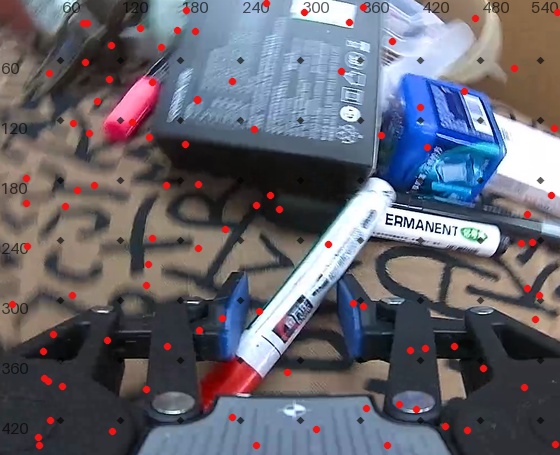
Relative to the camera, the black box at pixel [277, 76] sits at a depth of 175 millimetres.
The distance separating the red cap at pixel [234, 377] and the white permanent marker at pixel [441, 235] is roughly 129 millimetres.
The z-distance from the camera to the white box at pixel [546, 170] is 241 millimetres.
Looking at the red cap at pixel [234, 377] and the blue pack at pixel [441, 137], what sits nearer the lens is the red cap.
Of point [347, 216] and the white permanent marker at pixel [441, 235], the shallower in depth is point [347, 216].
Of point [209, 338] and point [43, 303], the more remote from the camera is point [43, 303].
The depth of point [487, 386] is 58 millimetres.
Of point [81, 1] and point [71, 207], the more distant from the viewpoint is point [81, 1].
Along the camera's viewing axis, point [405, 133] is 192 millimetres out.
